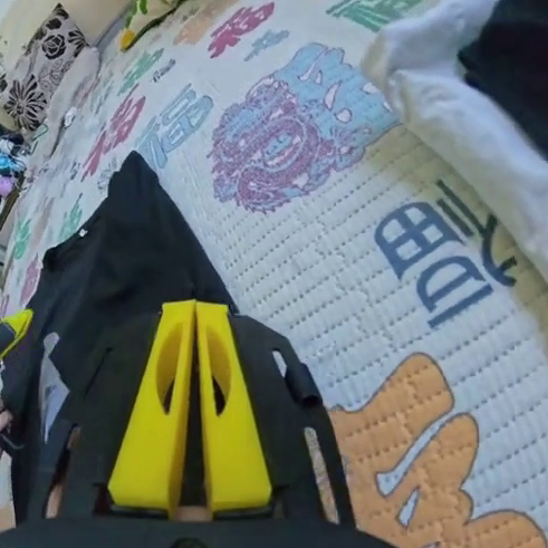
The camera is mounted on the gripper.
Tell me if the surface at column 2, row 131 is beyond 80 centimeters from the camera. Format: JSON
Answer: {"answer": true}
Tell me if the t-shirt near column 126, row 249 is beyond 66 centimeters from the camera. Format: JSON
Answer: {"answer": false}
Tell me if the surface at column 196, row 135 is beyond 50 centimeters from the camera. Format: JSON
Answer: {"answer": false}
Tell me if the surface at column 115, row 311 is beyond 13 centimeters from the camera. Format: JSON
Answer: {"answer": true}
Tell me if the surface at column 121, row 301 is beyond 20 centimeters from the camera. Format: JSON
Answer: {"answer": true}
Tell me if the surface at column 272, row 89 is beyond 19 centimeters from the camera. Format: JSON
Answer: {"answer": true}
